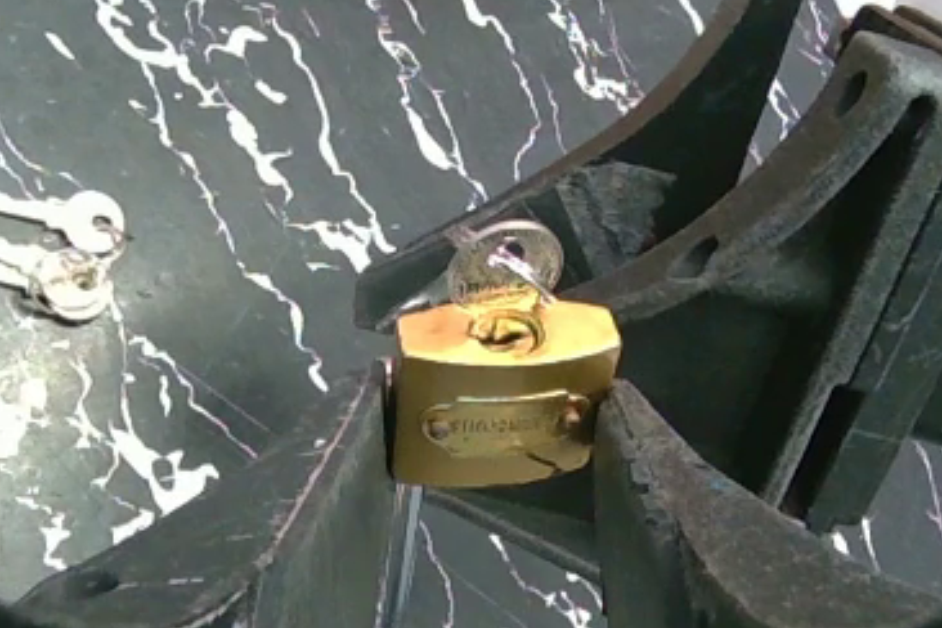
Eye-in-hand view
To hold on to the silver key at pixel (88, 217) for as long as possible while panning, which way should the camera go, right or left?
left
Switching this landscape shot to portrait by rotating it 90 degrees to the right, is the silver key at pixel (88, 217) above or below the brass padlock?
above
In a depth image where larger numbers mean farther from the camera, which would have the larger value, the silver key at pixel (88, 217) or the brass padlock?
the silver key
If both were identical tools, which would look smaller to this wrist camera, the silver key at pixel (88, 217) or the brass padlock?
the silver key
A scan reads the image's pixels row by row starting from the top. Which does it reach first, the silver key at pixel (88, 217) or the brass padlock?
the silver key
